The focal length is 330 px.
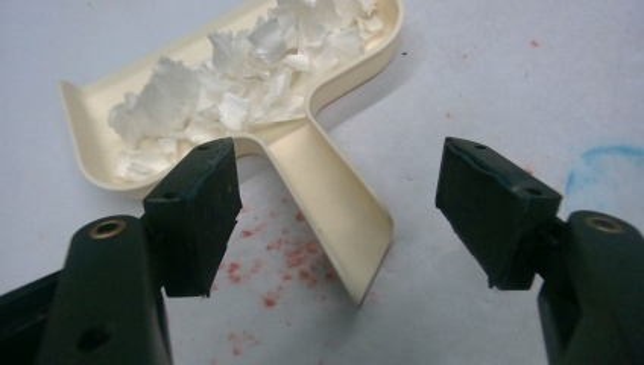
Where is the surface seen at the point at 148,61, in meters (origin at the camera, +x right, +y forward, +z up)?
(-0.107, 0.201, 0.074)

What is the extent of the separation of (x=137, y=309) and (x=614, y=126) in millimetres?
185

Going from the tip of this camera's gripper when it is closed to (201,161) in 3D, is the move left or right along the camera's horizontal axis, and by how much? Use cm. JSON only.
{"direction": "left", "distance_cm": 3.8}

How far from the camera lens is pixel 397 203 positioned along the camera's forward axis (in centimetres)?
14.1

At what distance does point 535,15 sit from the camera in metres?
0.173

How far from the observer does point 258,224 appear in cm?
14.6

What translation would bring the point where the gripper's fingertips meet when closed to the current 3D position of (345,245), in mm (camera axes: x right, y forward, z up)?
(5, 29, -31)

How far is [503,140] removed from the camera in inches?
5.75

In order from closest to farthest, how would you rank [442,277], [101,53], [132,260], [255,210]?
1. [132,260]
2. [442,277]
3. [255,210]
4. [101,53]

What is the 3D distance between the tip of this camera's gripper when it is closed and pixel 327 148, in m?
0.051

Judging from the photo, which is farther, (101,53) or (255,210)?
(101,53)

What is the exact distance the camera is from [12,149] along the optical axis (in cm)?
18.7

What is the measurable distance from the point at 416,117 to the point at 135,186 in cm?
13.5

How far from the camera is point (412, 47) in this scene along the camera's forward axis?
0.176 meters

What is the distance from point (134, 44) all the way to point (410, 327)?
0.227m

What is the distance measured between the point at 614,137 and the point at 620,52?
0.049 meters

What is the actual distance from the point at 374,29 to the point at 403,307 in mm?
143

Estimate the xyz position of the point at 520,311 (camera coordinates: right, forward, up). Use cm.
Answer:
(7.1, 11.8, -4.6)

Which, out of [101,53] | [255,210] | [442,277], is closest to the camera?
[442,277]

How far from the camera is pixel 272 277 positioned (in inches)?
5.35

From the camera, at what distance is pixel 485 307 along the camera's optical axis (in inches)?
4.73

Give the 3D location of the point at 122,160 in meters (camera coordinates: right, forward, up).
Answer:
(-0.101, 0.165, 0.011)

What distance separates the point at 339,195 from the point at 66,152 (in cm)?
15.4

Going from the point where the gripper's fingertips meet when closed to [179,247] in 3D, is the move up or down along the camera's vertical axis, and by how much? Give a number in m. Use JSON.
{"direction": "down", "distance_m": 0.019}

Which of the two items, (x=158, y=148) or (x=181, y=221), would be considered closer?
(x=181, y=221)

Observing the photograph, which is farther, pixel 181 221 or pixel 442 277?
pixel 442 277

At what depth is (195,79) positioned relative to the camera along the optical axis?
0.521 feet
